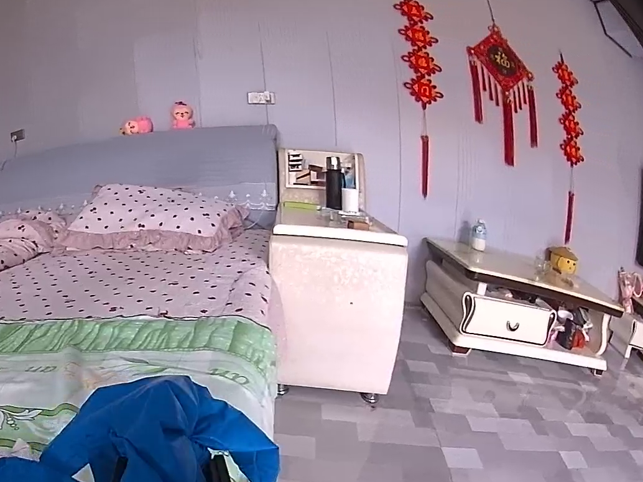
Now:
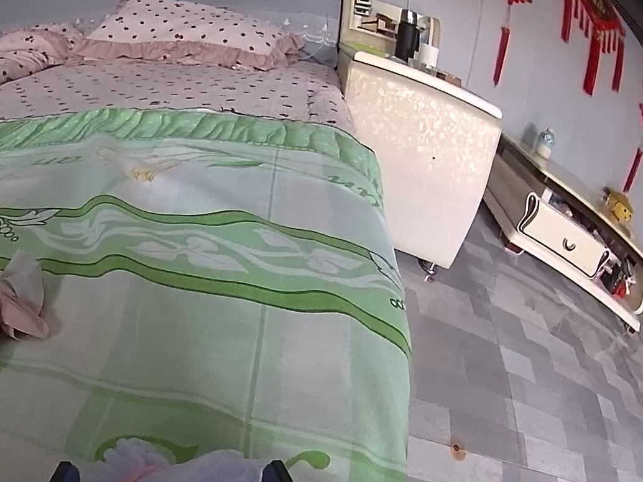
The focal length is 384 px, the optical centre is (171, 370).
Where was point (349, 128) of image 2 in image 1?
[257, 310]
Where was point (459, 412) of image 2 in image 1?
out of view
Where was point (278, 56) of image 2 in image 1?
[222, 234]
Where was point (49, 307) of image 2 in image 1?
hidden
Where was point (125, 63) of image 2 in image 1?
[99, 254]
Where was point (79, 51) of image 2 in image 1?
[62, 241]
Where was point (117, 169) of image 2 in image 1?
[77, 381]
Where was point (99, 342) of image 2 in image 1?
out of view
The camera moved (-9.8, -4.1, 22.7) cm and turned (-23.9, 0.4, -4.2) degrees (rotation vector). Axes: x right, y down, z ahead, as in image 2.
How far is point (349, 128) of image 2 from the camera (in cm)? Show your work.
Same point in image 1: (257, 310)
Lens distortion: too large to triangulate
Depth: about 50.7 cm
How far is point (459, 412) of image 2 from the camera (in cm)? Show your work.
Same point in image 1: out of view, so can't triangulate
Depth: about 70.2 cm
